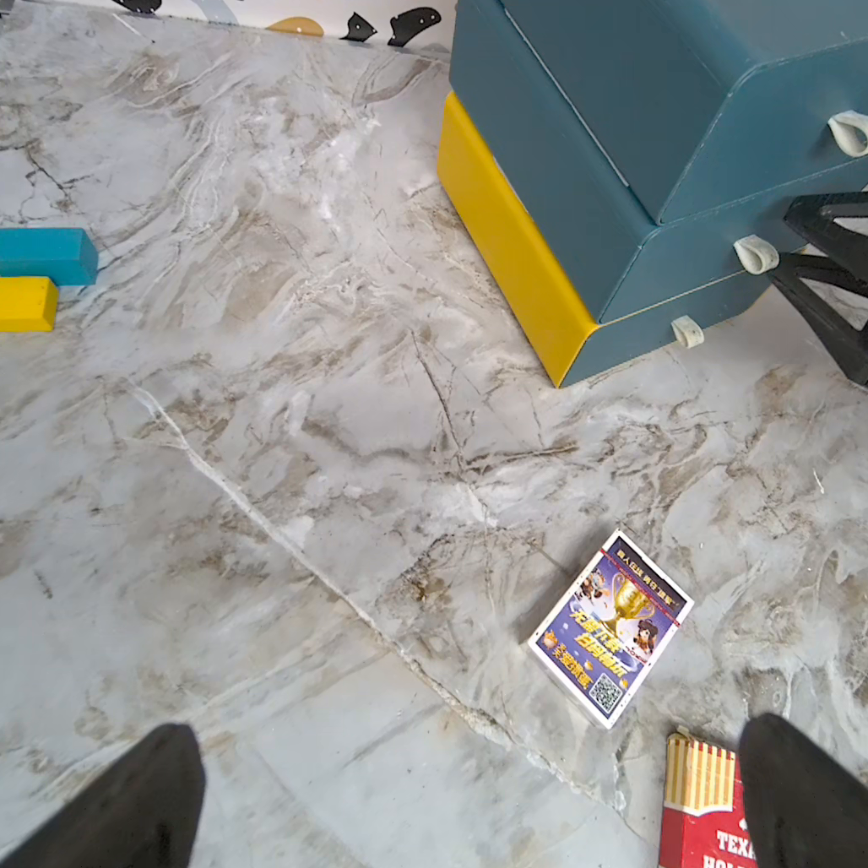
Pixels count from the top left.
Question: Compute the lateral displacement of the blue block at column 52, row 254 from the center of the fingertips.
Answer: Seen from the wrist camera, the blue block at column 52, row 254 is offset from the fingertips by 25.7 centimetres left.

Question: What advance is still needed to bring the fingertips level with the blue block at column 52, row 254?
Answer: Depth-wise, along the approach, the blue block at column 52, row 254 lies in front of the fingers by 29.3 centimetres.

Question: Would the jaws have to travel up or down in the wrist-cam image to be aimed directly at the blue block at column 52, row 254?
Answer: In the camera picture, the vertical way to aim at the blue block at column 52, row 254 is up.

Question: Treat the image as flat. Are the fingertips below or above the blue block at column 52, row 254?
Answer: The fingertips appear below the blue block at column 52, row 254 in the image.

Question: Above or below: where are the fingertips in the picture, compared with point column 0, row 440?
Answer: The fingertips appear below point column 0, row 440 in the picture.

